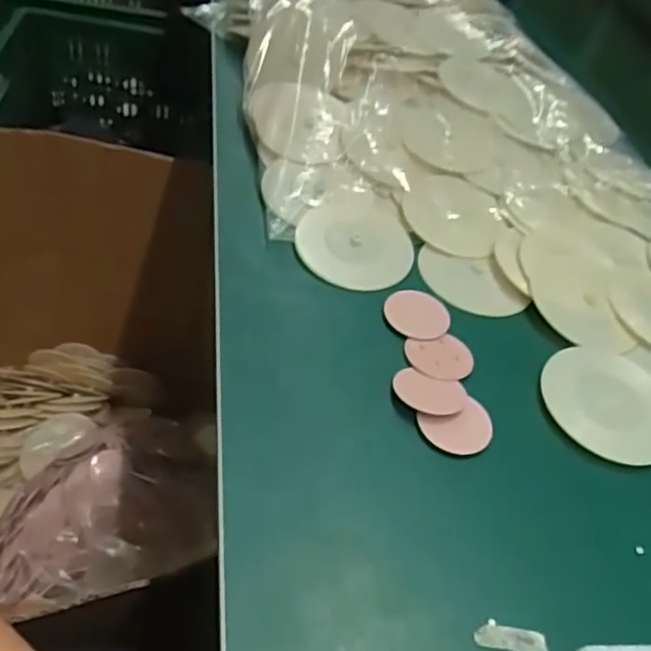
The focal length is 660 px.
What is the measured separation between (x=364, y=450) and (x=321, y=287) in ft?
0.421

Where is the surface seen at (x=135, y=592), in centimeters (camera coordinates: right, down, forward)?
(-13.0, 18.3, 44.8)

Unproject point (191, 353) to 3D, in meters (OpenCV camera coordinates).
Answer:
(-0.219, 0.045, 1.074)

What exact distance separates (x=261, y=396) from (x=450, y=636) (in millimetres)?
161

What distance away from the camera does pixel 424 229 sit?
0.487 meters

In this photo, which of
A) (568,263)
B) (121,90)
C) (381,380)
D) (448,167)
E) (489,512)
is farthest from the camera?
(121,90)

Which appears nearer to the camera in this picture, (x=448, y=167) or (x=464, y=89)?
(x=448, y=167)

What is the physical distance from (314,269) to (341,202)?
5.4 cm

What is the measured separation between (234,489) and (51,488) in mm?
428

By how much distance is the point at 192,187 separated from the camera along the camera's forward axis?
787mm

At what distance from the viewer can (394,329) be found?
0.421 metres

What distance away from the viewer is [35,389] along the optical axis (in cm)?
92.7

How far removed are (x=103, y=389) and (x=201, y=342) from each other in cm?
17.7

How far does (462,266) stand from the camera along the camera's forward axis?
0.478 metres

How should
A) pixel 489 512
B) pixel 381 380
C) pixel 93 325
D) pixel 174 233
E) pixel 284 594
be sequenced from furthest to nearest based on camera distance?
pixel 93 325 > pixel 174 233 > pixel 381 380 > pixel 489 512 > pixel 284 594

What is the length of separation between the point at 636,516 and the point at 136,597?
32.2 cm

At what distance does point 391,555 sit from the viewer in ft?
1.061

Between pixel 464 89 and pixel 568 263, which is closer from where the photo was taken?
pixel 568 263

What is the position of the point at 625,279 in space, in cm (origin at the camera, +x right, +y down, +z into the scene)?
(21.8, -3.4, 47.7)

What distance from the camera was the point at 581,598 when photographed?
32.3cm

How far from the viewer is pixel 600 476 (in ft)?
1.223

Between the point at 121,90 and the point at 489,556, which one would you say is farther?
the point at 121,90

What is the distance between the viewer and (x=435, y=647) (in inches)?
11.73
